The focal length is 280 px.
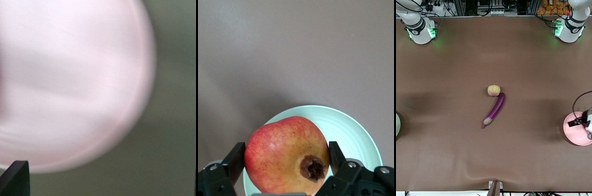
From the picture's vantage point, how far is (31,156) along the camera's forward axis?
27.1 cm

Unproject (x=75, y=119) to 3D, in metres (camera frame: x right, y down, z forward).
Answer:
(-0.020, 0.019, 0.263)

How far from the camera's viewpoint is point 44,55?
24.6 cm

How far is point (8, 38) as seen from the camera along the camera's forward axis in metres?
0.242

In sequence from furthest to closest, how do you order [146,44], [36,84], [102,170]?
[102,170] > [36,84] > [146,44]

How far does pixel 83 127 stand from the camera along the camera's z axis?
263 mm

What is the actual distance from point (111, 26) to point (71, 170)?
146mm

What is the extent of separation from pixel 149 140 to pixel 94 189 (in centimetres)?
7.6

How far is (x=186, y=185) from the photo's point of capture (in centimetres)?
29.1

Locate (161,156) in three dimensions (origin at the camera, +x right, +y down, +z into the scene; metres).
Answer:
(0.063, 0.058, 0.281)

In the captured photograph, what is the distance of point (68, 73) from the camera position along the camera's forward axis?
0.250 m

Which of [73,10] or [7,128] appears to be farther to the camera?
[7,128]

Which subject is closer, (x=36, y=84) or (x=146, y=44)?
(x=146, y=44)

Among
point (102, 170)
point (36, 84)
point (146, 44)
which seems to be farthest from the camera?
point (102, 170)

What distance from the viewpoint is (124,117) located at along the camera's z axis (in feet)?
0.829

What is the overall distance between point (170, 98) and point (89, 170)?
10.8 centimetres

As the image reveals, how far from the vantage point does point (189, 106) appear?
26.3 centimetres

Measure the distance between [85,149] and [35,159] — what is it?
0.154ft

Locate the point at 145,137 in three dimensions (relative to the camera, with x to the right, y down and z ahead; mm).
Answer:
(47, 38, 275)

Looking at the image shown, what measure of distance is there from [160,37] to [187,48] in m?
0.027

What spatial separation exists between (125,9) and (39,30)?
75mm

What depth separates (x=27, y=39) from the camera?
0.242 m
